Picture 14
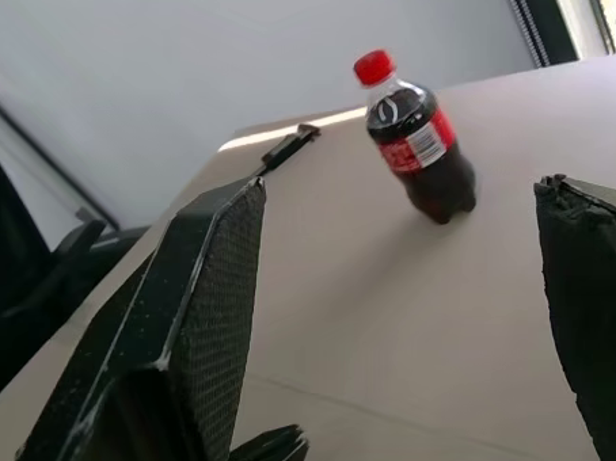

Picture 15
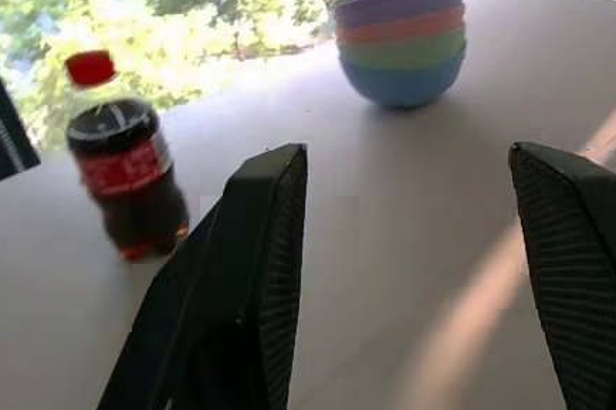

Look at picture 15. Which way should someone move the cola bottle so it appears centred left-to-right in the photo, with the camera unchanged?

right

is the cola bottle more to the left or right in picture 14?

right

